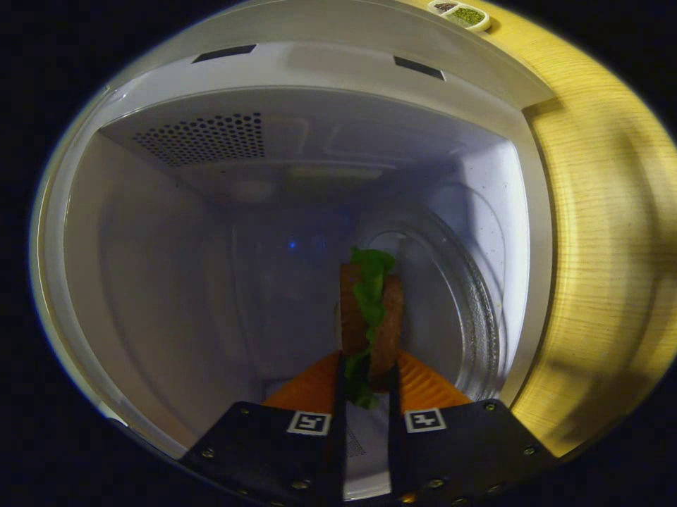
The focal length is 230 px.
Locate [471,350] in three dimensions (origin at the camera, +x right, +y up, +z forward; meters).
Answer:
(0.078, -0.066, 0.105)

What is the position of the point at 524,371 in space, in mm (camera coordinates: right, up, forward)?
(115, -86, 85)

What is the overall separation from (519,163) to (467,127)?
0.107 ft

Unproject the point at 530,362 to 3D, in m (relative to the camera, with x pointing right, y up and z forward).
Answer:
(0.119, -0.079, 0.085)

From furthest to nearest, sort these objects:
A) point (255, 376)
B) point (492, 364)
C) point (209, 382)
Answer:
point (255, 376)
point (209, 382)
point (492, 364)

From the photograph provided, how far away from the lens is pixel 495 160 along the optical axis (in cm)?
8.1

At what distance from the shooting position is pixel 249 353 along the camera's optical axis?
0.30m

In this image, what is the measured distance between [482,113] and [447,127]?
0.02 m

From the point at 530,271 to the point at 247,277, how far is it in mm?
312

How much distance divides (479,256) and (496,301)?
2.9 centimetres

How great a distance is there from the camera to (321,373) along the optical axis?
9.9 cm

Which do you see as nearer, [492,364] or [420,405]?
[420,405]

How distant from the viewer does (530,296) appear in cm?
7.7

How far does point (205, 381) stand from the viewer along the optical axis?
0.16 metres

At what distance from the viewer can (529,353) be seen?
0.08 meters

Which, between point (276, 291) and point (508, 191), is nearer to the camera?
point (508, 191)

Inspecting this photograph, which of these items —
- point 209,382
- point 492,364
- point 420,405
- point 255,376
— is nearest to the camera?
point 420,405

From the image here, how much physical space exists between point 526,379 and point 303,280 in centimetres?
28.3

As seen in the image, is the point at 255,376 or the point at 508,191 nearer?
the point at 508,191

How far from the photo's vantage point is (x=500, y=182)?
83 millimetres

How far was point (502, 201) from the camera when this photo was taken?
0.08 metres

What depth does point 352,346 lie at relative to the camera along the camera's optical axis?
11.8 centimetres

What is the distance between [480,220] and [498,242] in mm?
17
